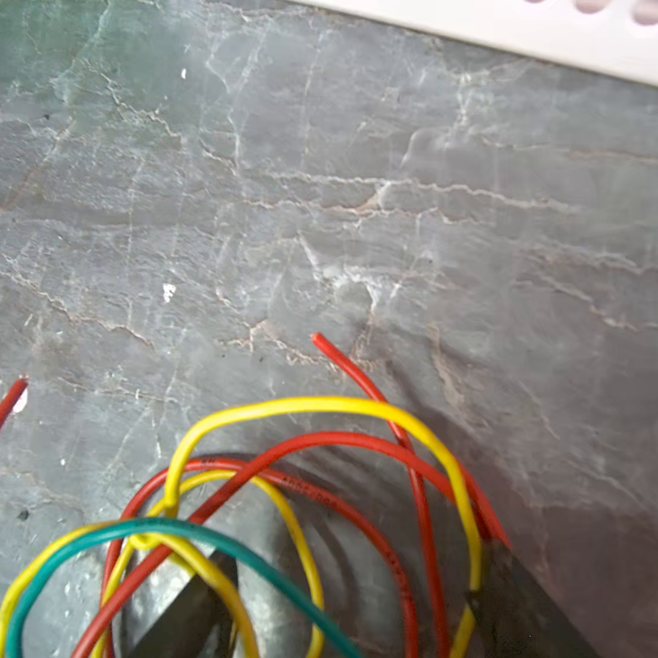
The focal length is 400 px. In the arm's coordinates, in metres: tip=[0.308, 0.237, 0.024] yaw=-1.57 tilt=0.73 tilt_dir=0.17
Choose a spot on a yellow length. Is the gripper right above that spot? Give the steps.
Yellow length: at (206, 477)
Spot straight below the gripper: (363, 560)
Error right in the picture ≈ -0.044 m
Error up in the picture ≈ 0.019 m
Picture right, in the arm's axes = (cos(yaw), sin(yaw)) = (cos(-1.57), sin(-1.57)) = (0.001, -1.000)
Picture up, in the arm's axes = (-sin(yaw), cos(yaw)) = (1.000, 0.001)
Move = error right · picture right + error up · picture up = -0.044 · (0.001, -1.000) + 0.019 · (1.000, 0.001) = (0.019, 0.044) m
Goal = tip + move = (0.308, 0.237) + (0.019, 0.044) = (0.327, 0.281) m
Distance to move = √(0.019² + 0.044²) = 0.048 m
Lined up (within 0.02 m)? 0.048 ≥ 0.02, so no
